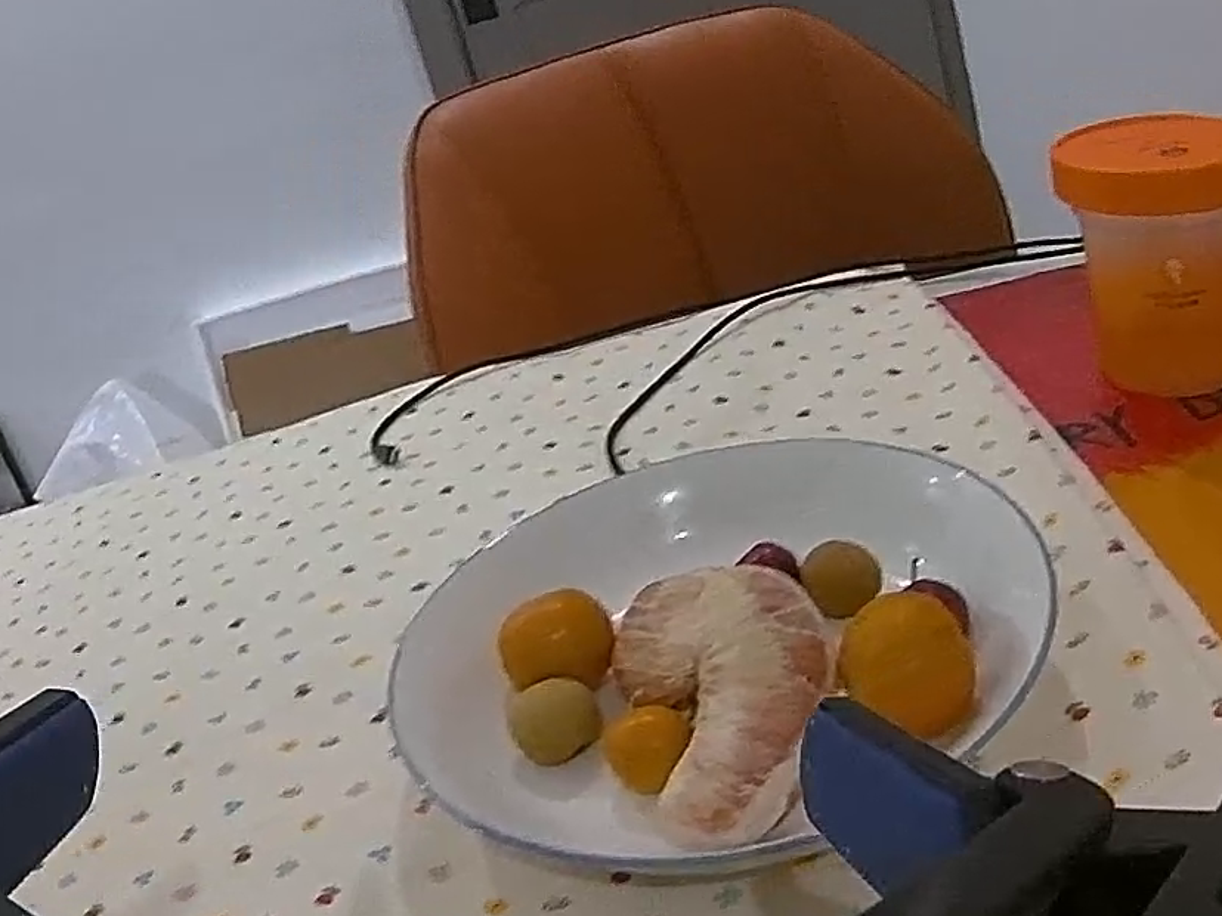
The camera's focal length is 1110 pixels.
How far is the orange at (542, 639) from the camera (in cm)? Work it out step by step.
True size ≈ 3.8 cm
Edge pixels: (497, 640), (613, 638)
Size in pixels = √((613 - 497)² + (640 - 638)²) = 116 px
Distance = focal length · true size / size in pixels = 1110 · 3.8 / 116 = 36.4 cm
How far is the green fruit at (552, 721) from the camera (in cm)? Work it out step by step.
True size ≈ 2.7 cm
Edge pixels: (512, 735), (598, 707)
Size in pixels = √((598 - 512)² + (735 - 707)²) = 90 px
Distance = focal length · true size / size in pixels = 1110 · 2.7 / 90 = 33.3 cm
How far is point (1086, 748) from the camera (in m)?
0.264
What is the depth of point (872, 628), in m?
0.286
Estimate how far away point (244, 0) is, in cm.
169.9
